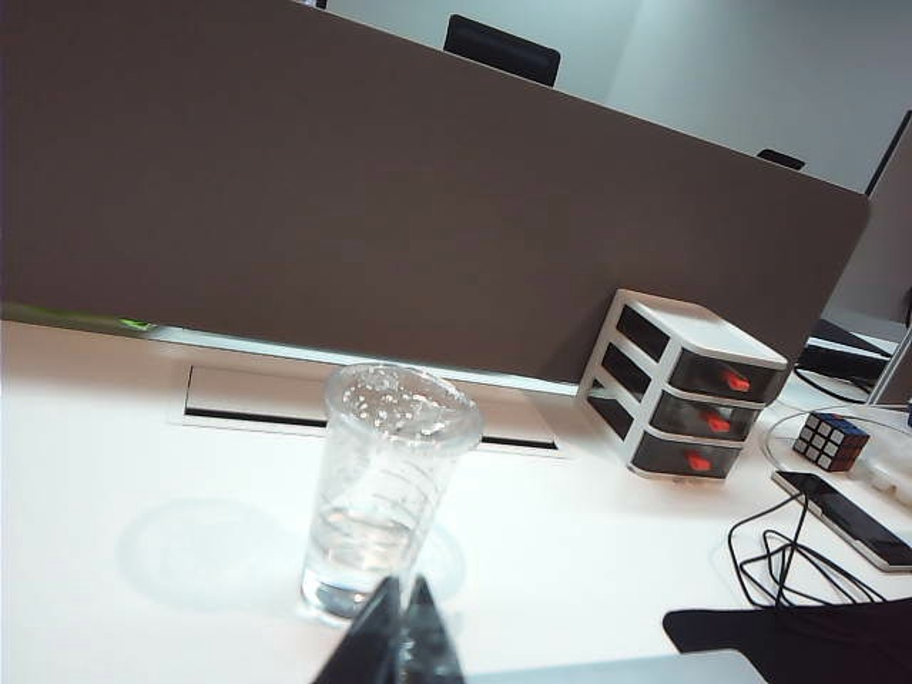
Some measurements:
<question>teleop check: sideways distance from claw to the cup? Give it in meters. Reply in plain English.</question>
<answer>The lateral move that lines the hand up with the cup is 0.029 meters to the left.</answer>
